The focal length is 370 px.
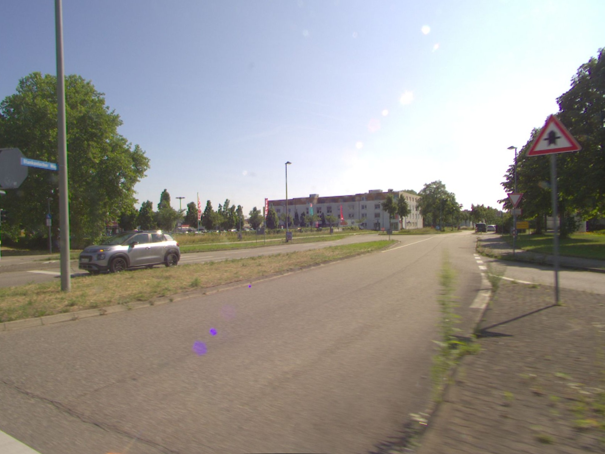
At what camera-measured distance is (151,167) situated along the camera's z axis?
122 ft

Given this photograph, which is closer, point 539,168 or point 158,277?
point 158,277

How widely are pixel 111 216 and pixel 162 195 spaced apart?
36.7 metres

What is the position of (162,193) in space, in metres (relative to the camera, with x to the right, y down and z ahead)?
(-28.70, -6.65, 74.58)

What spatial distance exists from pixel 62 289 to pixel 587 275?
1590 centimetres

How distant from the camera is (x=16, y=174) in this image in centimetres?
836

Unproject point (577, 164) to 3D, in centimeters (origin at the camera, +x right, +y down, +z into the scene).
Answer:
(1862, -409, 2623)

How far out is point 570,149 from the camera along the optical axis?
23.8ft

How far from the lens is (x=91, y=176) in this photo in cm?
3249

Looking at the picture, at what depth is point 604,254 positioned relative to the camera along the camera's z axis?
18489mm

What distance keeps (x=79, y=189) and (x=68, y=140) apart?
89.1 ft

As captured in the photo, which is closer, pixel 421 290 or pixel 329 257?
pixel 421 290

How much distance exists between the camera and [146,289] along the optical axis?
348 inches

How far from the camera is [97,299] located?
25.2 ft

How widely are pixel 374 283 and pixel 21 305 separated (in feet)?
28.2

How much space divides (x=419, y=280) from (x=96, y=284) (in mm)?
9394

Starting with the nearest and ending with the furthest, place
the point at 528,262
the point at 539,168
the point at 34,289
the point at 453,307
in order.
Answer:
the point at 453,307 → the point at 34,289 → the point at 528,262 → the point at 539,168

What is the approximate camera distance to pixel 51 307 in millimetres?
6753

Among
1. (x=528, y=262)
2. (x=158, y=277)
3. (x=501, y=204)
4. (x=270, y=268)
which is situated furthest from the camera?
(x=501, y=204)

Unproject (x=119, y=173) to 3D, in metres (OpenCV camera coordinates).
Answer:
(-17.48, -4.93, 34.64)

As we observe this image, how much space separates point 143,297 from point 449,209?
2924 inches

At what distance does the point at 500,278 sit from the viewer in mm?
9768

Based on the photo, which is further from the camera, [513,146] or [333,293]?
[513,146]
